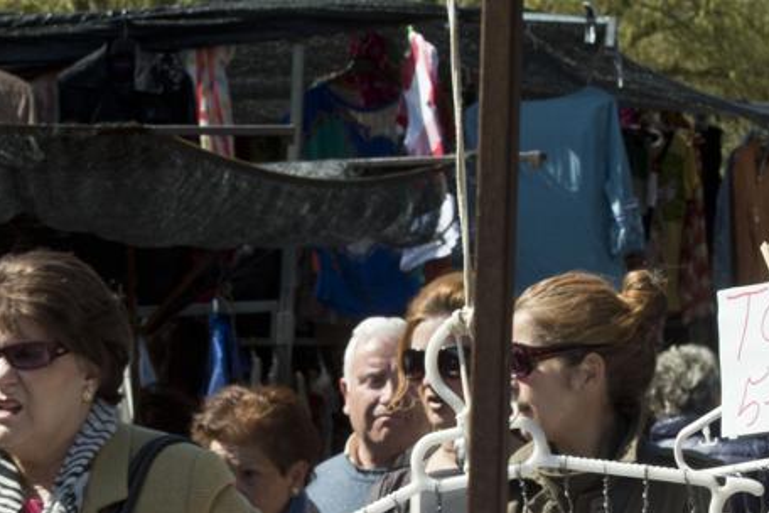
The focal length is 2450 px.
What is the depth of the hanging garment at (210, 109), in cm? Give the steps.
Edges: (206, 48), (214, 153)
Physical size: about 37.7 cm
Size in the image = sqrt((214 - 206)^2 + (153 - 48)^2) = 105 px
Depth = focal length * physical size / size in the image = 2450 * 37.7 / 105 = 879.7 cm
